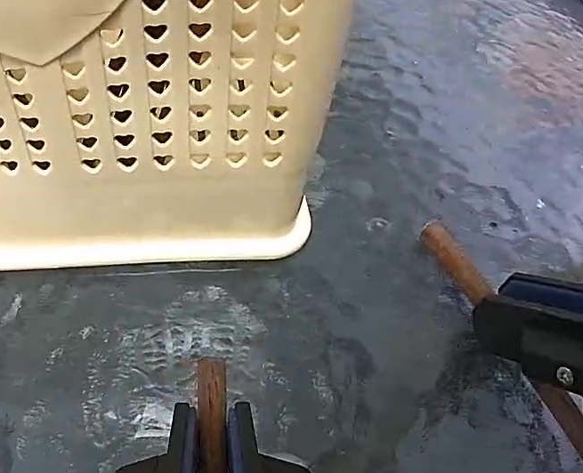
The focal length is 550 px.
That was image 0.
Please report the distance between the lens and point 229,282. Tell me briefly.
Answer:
That's 15.6 centimetres.
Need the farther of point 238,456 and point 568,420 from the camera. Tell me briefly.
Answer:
My answer is point 568,420.
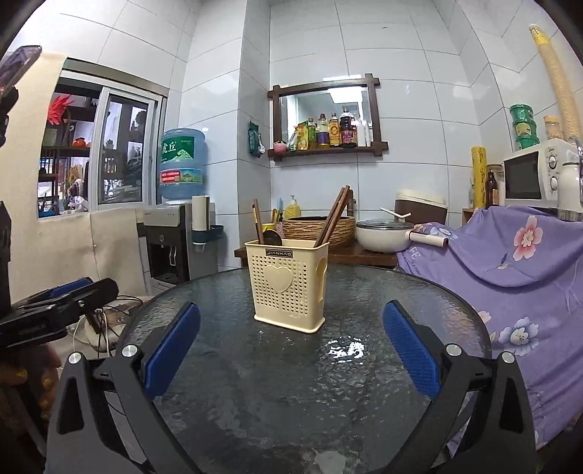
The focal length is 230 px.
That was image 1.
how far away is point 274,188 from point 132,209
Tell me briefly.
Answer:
Just about 93.8 centimetres.
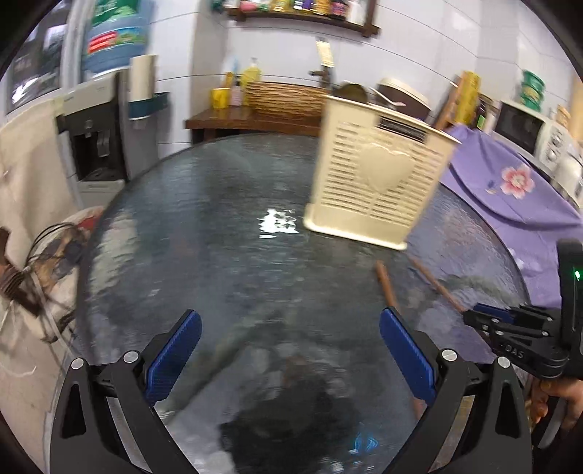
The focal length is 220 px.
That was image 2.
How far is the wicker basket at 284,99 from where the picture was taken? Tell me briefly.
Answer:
Approximately 68.0 centimetres.
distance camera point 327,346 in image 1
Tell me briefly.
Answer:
Depth: 33.4 centimetres.
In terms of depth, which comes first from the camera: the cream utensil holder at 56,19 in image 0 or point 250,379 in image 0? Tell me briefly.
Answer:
The cream utensil holder at 56,19 in image 0 is the nearer one.
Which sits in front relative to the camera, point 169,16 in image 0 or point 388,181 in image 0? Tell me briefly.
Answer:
Point 169,16 in image 0 sits closer.
